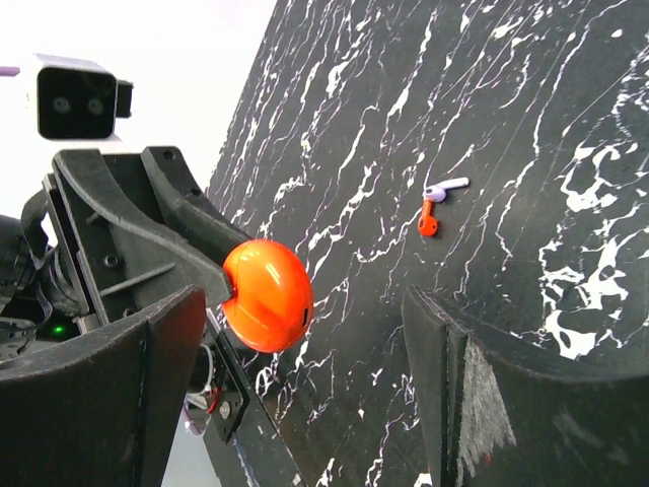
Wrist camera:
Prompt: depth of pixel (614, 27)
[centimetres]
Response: The depth is 23.9 centimetres.

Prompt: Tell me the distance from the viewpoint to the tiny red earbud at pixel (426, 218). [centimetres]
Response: I'd estimate 30.2 centimetres.

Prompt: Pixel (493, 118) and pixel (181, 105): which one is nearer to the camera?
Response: That would be pixel (493, 118).

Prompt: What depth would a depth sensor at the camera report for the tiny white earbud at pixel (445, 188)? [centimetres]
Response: About 30.5 centimetres.

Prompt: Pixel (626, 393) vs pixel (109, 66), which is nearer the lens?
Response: Should be pixel (626, 393).

